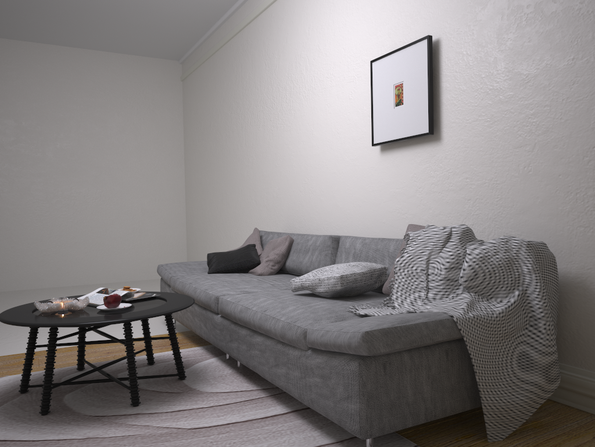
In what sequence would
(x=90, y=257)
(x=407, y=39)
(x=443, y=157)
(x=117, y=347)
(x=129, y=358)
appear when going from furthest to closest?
(x=90, y=257) → (x=117, y=347) → (x=407, y=39) → (x=443, y=157) → (x=129, y=358)

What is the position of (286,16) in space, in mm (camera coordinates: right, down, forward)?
(-292, -1893, 4690)

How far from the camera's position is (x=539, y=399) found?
204 cm

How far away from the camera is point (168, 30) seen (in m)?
6.39

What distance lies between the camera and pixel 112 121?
284 inches

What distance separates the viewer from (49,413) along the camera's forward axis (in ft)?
7.73

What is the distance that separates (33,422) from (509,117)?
8.67ft

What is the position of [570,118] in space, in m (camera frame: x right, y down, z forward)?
(1.13, -0.47, 2.31)

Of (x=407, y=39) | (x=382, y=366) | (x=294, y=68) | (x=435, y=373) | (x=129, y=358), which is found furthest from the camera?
(x=294, y=68)

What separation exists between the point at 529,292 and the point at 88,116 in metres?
6.58

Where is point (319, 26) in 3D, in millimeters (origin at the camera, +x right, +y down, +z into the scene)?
(14, -1601, 4177)

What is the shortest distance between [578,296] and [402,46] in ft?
5.89

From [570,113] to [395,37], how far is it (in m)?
1.41

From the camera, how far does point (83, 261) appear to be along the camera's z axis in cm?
703

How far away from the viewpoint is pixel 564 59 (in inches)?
91.6

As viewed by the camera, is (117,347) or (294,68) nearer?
(117,347)

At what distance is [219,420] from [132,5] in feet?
16.2

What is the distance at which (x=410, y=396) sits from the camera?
1.89m

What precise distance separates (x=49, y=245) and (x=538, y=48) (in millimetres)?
6454

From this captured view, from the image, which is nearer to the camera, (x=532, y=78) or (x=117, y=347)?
(x=532, y=78)

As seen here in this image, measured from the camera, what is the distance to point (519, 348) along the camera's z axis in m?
2.08

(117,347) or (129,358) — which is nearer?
(129,358)

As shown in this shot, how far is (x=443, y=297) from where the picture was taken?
2253mm
